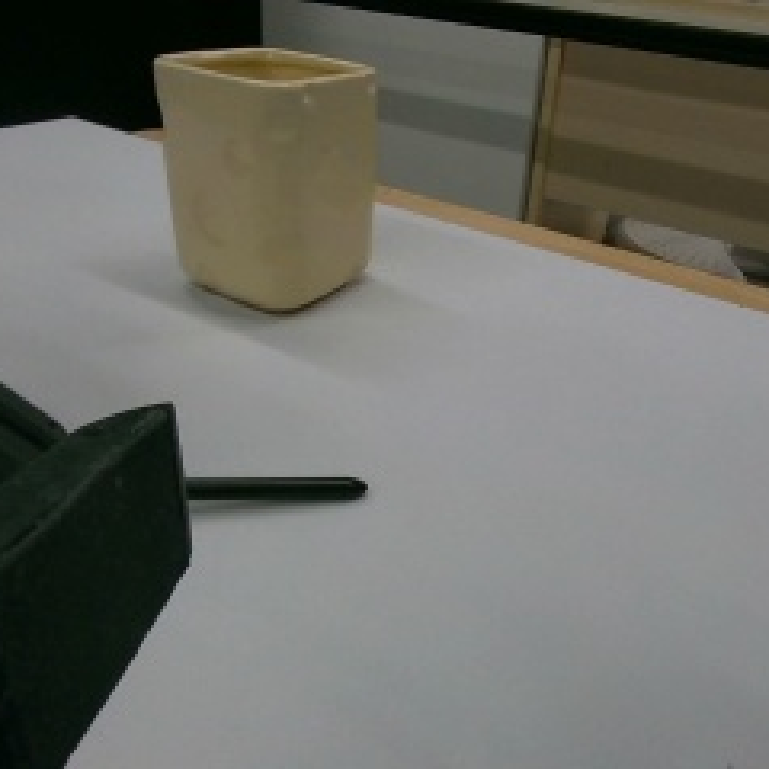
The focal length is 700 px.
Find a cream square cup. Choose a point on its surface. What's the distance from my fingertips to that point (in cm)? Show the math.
Where the fingertips would meet: at (505, 424), depth ≈ 11.2 cm
Cream square cup: at (270, 110), depth ≈ 28.6 cm
Forward = object depth - fingertip depth = 28.6 - 11.2 = 17.4 cm
Right of the fingertips ≈ -8.3 cm
Down from the fingertips ≈ -11.9 cm
Straight-line distance = √(forward² + right² + down²) = √(17.4² + (-8.3)² + (-11.9)²) = 22.7 cm
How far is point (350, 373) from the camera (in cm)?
30.5
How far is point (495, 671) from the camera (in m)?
0.183
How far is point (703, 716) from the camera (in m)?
0.176
